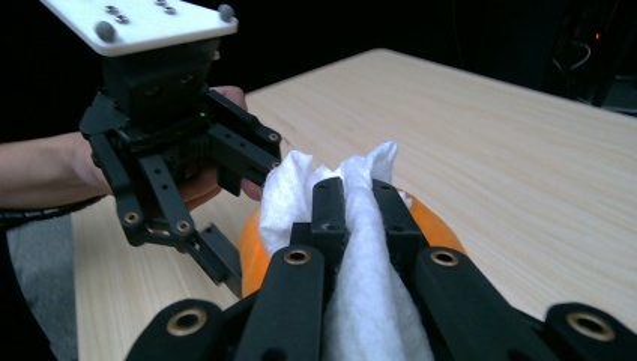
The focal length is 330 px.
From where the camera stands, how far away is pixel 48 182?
0.259 metres

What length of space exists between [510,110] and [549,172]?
137mm

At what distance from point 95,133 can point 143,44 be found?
0.195 ft

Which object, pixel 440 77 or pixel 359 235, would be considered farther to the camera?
pixel 440 77

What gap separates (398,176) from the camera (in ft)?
1.171

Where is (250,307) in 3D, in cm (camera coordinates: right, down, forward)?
(-1.4, 2.7, 6.8)

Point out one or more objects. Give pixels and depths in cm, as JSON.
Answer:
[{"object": "white wipe", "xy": [361, 300], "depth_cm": 6.3}]

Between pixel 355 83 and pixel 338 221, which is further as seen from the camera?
pixel 355 83

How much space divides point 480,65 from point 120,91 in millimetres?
1621

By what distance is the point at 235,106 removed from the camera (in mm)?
203

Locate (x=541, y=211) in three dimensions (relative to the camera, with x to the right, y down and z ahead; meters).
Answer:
(0.202, 0.028, 0.293)

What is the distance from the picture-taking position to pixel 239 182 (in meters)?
0.216

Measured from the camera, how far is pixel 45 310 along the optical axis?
109.5cm

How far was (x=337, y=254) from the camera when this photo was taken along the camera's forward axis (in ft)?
0.255

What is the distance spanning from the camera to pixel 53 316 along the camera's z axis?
1.071m

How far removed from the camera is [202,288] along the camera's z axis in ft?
0.892

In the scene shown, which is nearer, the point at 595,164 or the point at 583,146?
the point at 595,164

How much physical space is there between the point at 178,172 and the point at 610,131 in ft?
1.503
